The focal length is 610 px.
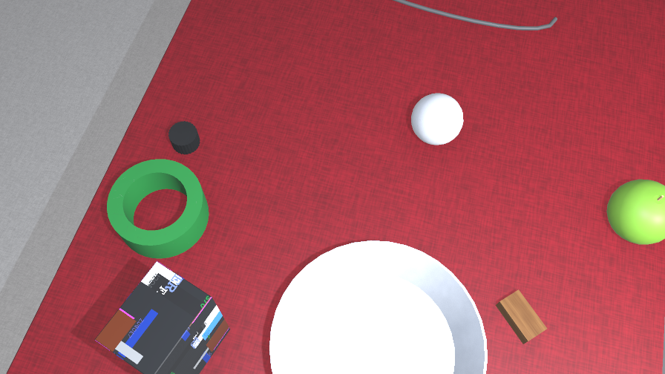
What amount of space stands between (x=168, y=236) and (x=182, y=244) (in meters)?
0.027

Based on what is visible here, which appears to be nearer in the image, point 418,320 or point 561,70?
point 418,320

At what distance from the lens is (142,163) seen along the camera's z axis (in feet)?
2.454

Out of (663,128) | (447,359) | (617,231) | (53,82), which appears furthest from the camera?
(53,82)

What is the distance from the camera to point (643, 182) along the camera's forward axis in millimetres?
738

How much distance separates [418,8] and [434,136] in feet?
0.822

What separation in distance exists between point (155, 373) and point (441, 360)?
326 mm

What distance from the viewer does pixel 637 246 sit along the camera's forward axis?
0.774 metres

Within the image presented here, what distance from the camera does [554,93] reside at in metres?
0.869

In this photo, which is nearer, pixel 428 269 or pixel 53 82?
pixel 428 269

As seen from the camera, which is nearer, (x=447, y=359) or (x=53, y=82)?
(x=447, y=359)

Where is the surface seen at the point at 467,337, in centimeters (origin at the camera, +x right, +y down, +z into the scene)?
(15.5, 17.2, 69.3)

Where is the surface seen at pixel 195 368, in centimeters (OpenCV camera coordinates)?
(-15.0, 19.8, 66.3)

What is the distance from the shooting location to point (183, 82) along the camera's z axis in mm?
857

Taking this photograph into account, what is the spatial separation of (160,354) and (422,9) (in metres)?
0.633

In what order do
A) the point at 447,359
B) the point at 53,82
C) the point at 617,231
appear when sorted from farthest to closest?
1. the point at 53,82
2. the point at 617,231
3. the point at 447,359

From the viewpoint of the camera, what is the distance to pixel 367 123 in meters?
0.838

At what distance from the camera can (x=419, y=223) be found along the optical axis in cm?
77.8

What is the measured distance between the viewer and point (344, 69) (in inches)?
34.47

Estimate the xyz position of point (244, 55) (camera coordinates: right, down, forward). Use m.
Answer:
(-0.128, -0.191, 0.880)

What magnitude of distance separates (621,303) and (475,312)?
0.200 meters

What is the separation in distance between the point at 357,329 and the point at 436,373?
0.339ft

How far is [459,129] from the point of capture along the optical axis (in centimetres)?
78.8
